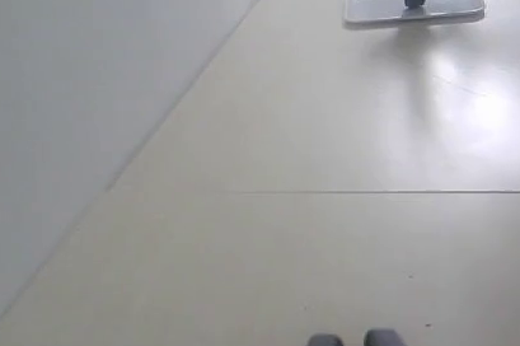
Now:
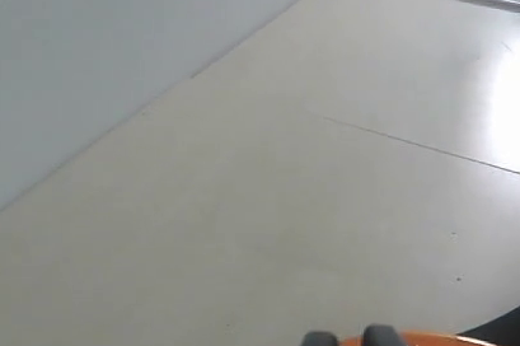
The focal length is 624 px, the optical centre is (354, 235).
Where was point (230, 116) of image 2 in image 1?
[158, 219]
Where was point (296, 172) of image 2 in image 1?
[239, 259]
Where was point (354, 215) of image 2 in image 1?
[308, 288]
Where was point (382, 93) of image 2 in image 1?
[304, 148]
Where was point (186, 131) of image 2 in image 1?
[116, 250]
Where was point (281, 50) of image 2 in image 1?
[194, 133]
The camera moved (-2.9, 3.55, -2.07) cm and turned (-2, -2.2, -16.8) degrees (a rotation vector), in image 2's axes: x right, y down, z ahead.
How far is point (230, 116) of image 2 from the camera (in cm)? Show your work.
Match in image 1: (158, 219)
Lens distortion: small
Corrected for the turn = (158, 219) rotated by (2, 2.2, 16.8) degrees = (199, 146)
Parallax in x = 199 - 230 = -31 px
Pixels from centre = 199 - 354 = -155 px
Depth = (focal length × move right - pixels from centre × move ahead) / parallax = (624 × (-2.9) - (-155) × (-2.07)) / (-31) = (-1809.6 - 320.85) / (-31) = -2130.45 / (-31) = 68.7 cm
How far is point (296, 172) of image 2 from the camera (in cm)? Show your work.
Match in image 1: (239, 259)
Lens distortion: small
Corrected for the turn = (239, 259) rotated by (2, 2.2, 16.8) degrees = (264, 207)
Parallax in y = 207 - 172 = 35 px
Pixels from centre = 207 - 235 = -28 px
Depth = (focal length × move down - pixels from centre × move ahead) / parallax = (624 × 3.55 - (-28) × (-2.07)) / 35 = (2215.2 - 57.96) / 35 = 2157.24 / 35 = 61.6 cm
